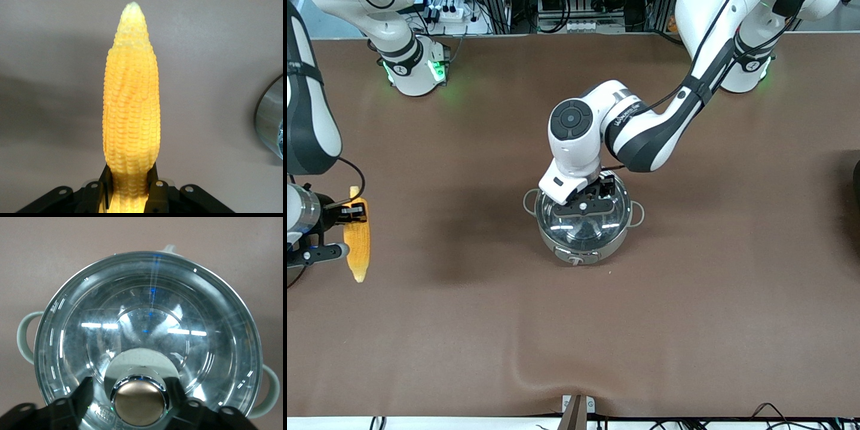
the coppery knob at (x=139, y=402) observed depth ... 12.6 cm
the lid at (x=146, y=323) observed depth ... 18.9 cm
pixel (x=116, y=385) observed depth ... 12.8 cm
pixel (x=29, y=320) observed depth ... 20.0 cm
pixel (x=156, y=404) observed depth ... 12.5 cm
